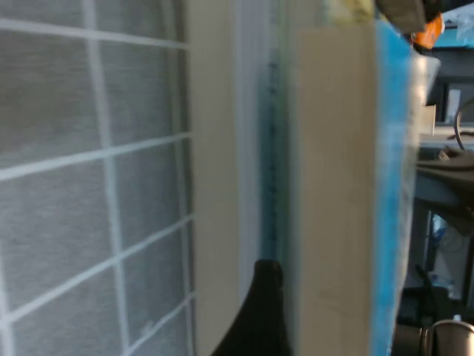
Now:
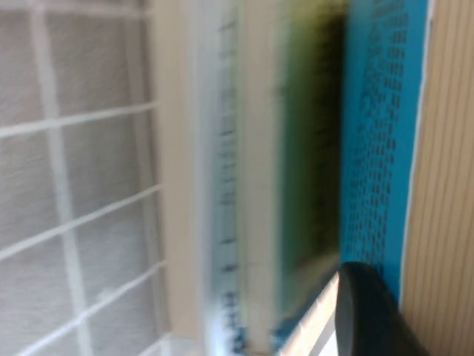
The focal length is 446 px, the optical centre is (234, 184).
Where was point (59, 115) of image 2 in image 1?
[113, 144]
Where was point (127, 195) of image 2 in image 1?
[166, 224]
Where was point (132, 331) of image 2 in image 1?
out of view
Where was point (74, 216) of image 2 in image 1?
[123, 248]
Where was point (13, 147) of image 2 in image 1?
[74, 177]
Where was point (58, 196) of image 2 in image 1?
[111, 226]
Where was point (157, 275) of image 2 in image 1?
[189, 307]
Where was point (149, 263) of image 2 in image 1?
[184, 294]
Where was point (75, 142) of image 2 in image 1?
[125, 171]
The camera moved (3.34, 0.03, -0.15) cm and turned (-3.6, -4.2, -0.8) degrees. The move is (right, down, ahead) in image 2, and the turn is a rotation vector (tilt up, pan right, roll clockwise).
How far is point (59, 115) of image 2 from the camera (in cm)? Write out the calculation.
In image 1: (113, 144)
Lens distortion: small
With the camera's turn undone = (113, 144) rotated by (3.6, 4.2, 0.8) degrees = (147, 115)
Shift in x = 147 - 59 = 88 px
Pixels from centre = 147 - 234 = -87 px
Depth = (focal length * move right - pixels from centre * move ahead) / shift = (446 * 3.34 - (-87) * (-0.15)) / 88 = (1489.64 - 13.05) / 88 = 1476.59 / 88 = 16.8 cm
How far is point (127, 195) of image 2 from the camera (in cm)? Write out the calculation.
In image 1: (166, 224)
Lens distortion: small
With the camera's turn undone = (166, 224) rotated by (3.6, 4.2, 0.8) degrees = (199, 195)
Shift in x = 199 - 127 = 72 px
Pixels from centre = 199 - 234 = -35 px
Depth = (focal length * move right - pixels from centre * move ahead) / shift = (446 * 3.34 - (-35) * (-0.15)) / 72 = (1489.64 - 5.25) / 72 = 1484.39 / 72 = 20.6 cm
